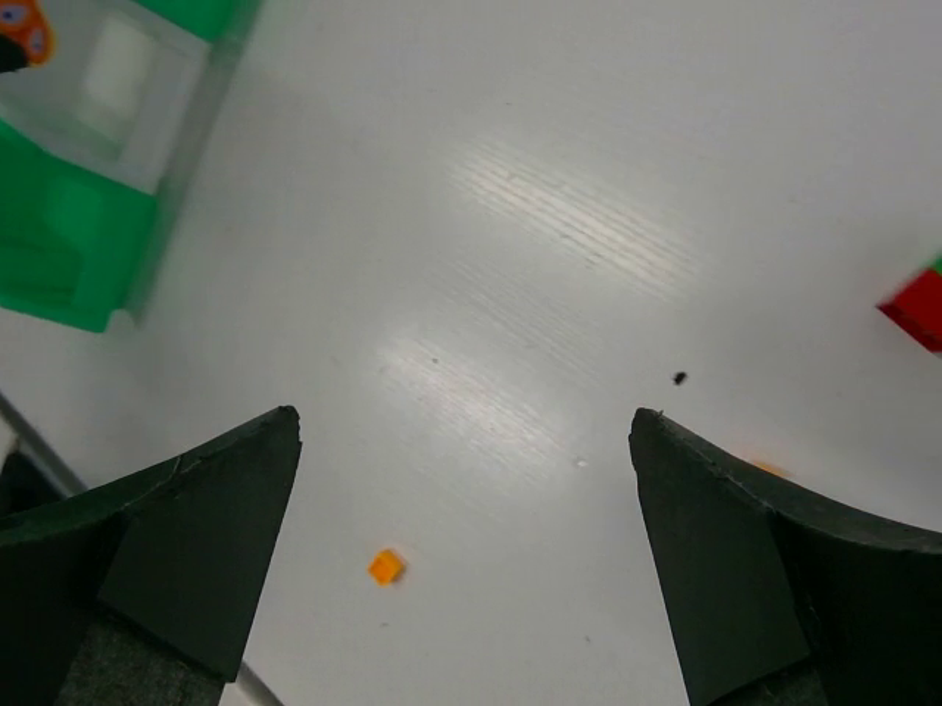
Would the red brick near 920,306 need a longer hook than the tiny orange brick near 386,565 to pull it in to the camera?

no

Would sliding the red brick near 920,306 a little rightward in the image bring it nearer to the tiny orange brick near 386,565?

no

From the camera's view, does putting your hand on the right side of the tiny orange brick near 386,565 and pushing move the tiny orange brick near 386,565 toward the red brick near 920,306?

no

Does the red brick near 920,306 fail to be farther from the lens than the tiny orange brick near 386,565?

yes

